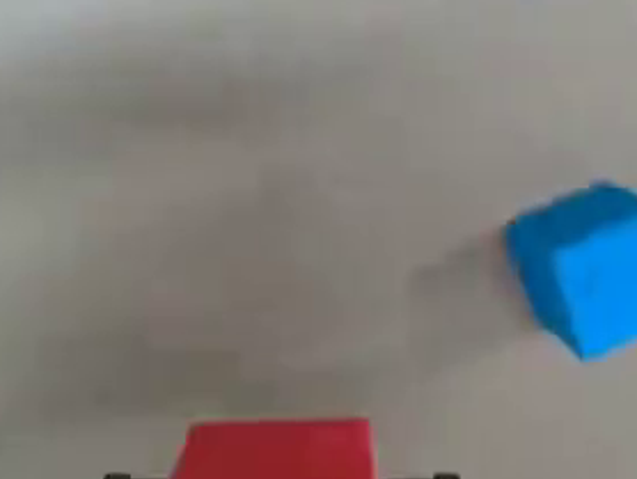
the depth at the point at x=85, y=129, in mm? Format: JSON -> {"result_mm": 238}
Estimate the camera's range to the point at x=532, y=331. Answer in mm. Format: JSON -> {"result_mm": 279}
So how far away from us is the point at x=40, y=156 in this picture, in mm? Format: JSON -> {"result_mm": 237}
